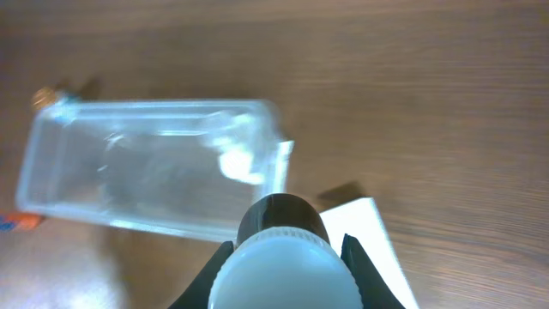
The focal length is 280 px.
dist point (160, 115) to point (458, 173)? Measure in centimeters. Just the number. 34.1
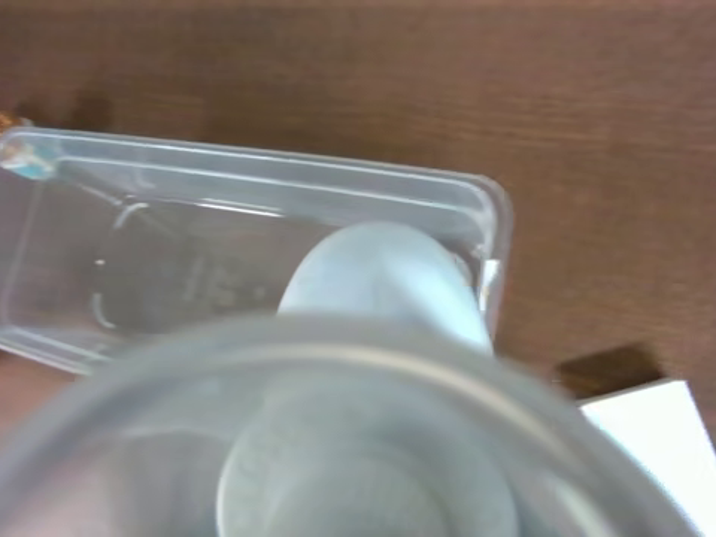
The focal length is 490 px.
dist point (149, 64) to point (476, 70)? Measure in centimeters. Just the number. 27.6
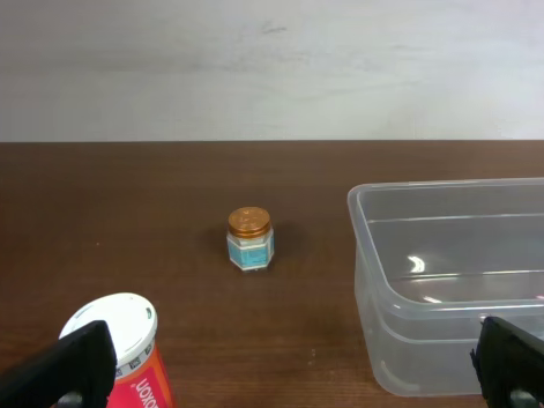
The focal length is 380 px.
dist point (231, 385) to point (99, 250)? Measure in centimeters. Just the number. 21.7
